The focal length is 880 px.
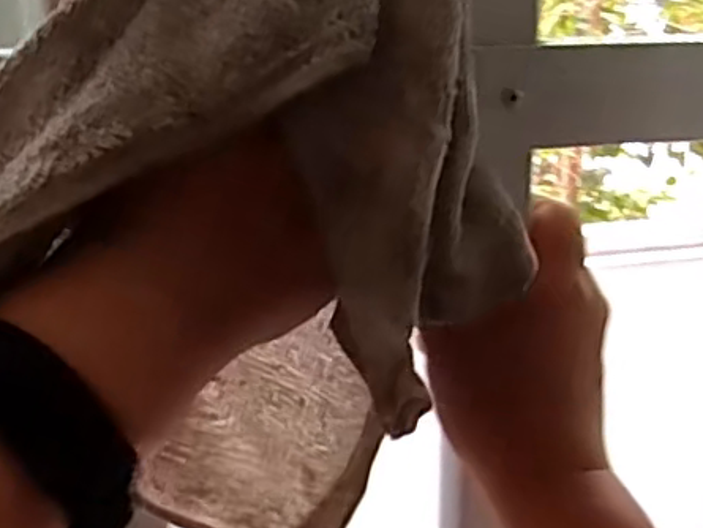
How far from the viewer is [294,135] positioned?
0.851 feet

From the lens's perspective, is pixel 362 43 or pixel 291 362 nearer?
pixel 362 43

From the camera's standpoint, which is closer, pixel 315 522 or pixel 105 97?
pixel 105 97

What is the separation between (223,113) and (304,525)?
16.9 centimetres

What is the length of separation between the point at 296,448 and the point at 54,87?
14.9 cm

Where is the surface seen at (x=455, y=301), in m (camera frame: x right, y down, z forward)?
(0.033, 0.011, 0.273)

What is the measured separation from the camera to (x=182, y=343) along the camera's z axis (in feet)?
0.807

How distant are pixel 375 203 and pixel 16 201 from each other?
0.312 ft

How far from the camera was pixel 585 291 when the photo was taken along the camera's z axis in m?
0.312

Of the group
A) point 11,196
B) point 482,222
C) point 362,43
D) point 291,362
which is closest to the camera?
point 11,196

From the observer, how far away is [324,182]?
25.7cm

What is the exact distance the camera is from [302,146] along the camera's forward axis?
259 mm

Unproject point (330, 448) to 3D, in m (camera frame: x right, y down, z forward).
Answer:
(-0.007, 0.065, 0.318)

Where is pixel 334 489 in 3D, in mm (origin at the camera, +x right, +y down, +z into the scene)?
(-6, 83, 331)

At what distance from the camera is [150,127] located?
0.235m

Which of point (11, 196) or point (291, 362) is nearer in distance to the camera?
point (11, 196)

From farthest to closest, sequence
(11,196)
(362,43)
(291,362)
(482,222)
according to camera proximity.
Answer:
(291,362) > (482,222) > (362,43) > (11,196)

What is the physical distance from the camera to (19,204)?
8.87 inches

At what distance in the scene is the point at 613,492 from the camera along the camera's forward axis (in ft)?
0.958

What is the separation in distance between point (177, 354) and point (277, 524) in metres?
0.116

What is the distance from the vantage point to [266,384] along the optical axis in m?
0.311

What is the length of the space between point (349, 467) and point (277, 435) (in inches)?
1.26
